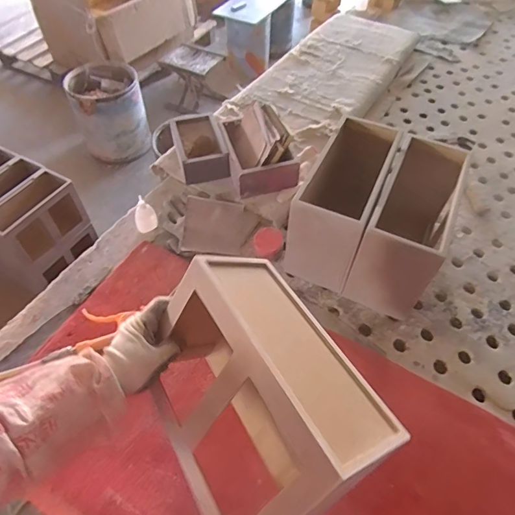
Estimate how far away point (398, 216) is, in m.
0.679
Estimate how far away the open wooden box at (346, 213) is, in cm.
77.2
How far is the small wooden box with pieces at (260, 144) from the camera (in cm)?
87.1
